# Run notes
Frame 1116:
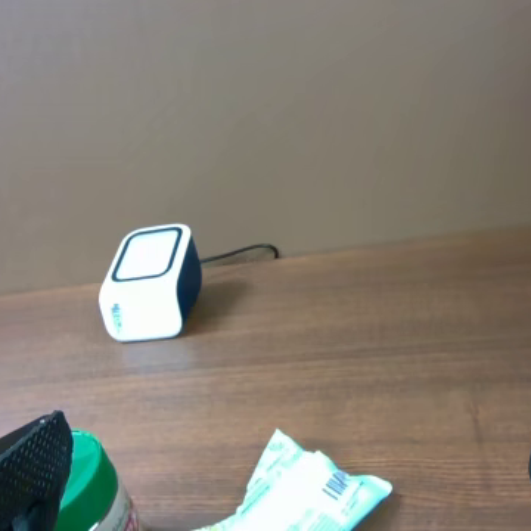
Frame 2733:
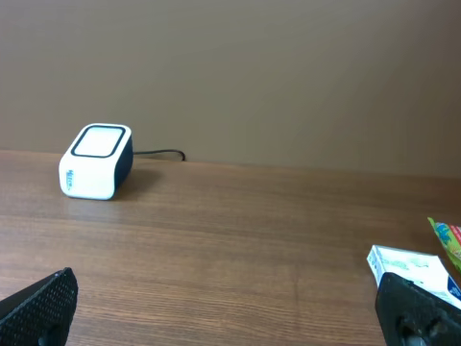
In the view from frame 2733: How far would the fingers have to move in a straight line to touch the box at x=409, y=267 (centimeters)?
34.3 centimetres

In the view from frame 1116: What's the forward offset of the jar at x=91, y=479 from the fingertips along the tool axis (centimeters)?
9.3 centimetres

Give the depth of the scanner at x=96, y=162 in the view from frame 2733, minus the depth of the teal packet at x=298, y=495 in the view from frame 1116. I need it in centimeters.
21.0 centimetres

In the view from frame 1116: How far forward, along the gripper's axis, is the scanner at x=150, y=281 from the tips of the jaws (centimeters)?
37.8 centimetres

